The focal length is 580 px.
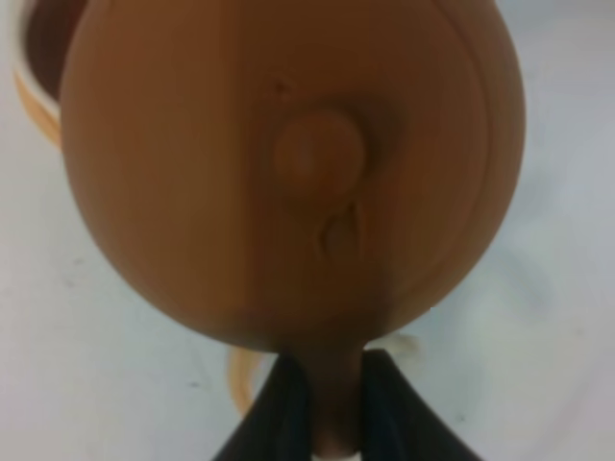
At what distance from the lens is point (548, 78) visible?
0.315 m

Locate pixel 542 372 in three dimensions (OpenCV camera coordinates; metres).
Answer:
(0.137, 0.079, 0.337)

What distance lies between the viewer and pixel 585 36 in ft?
1.047

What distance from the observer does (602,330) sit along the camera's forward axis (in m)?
0.349

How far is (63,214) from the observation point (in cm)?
24.6

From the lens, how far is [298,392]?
3.87 inches

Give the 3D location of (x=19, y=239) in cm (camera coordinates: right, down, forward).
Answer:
(-11.8, 0.2, 24.2)

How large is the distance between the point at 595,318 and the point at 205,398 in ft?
0.760

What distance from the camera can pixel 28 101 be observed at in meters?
0.235

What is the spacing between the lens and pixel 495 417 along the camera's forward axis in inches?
12.99

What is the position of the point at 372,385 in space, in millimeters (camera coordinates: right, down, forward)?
(11, 26, 99)

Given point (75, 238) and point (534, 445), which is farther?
point (534, 445)

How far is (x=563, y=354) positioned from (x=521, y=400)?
38 millimetres

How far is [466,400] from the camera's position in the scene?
323 millimetres

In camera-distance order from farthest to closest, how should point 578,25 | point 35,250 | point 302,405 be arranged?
point 578,25 > point 35,250 > point 302,405

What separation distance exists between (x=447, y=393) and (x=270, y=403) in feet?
0.808

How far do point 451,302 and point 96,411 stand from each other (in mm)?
184

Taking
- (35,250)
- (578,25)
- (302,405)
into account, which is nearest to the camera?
(302,405)

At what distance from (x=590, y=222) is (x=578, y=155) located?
0.132ft

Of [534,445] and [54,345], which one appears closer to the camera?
[54,345]

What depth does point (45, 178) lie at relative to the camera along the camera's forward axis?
0.242m

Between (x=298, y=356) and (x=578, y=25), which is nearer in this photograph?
(x=298, y=356)
